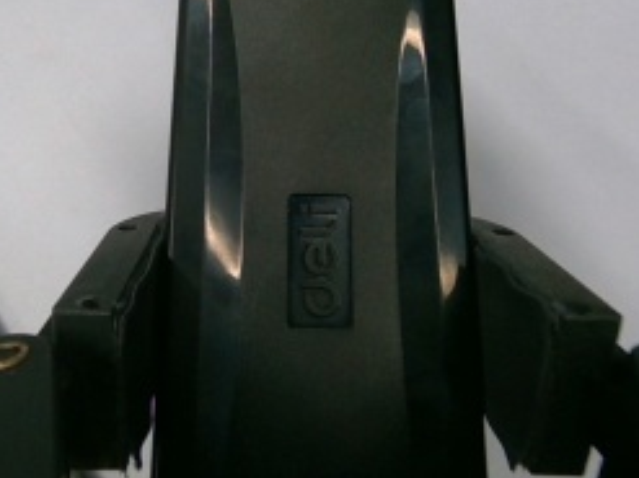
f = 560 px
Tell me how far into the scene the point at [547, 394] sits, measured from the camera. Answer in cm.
Roughly 6.7 cm from the viewpoint.

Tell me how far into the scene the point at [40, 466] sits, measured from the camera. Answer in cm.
The point at [40, 466] sits about 4.5 cm away.

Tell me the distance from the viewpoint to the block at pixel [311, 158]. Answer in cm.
Around 8.0 cm.

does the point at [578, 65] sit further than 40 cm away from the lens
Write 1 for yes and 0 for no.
0

